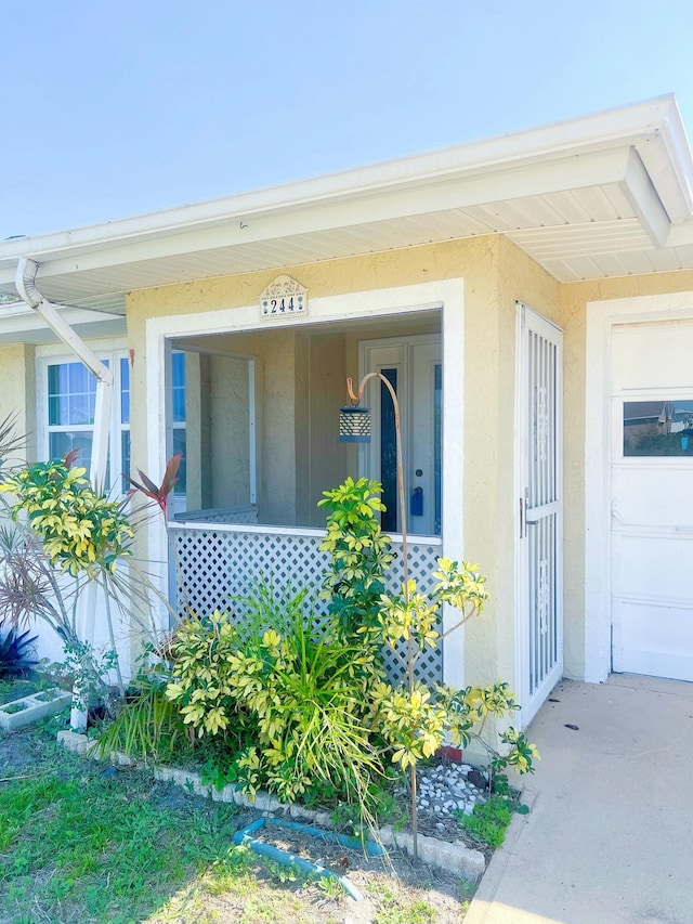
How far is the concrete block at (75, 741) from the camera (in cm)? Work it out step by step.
Opposite edges: (57, 734), (92, 746)
Actual size ≈ 23.9 cm
Size in the image = sqrt((92 - 57)^2 + (746 - 734)^2) = 37 px
Focal length ≈ 670 px
Distance = focal length * actual size / size in the image = 670 * 23.9 / 37 = 432.8 cm
